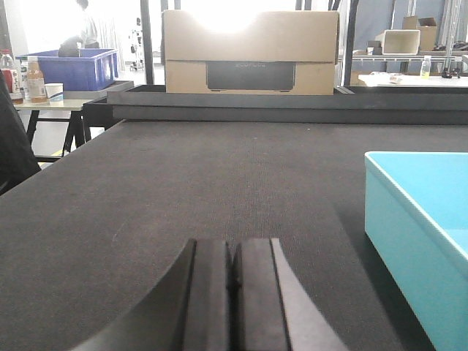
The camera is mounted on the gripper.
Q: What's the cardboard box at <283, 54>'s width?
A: 17.9 cm.
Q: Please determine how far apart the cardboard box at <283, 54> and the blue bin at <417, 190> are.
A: 60.7 cm.
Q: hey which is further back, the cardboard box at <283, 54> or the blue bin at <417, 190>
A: The cardboard box.
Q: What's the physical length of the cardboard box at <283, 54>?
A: 45.7 cm.
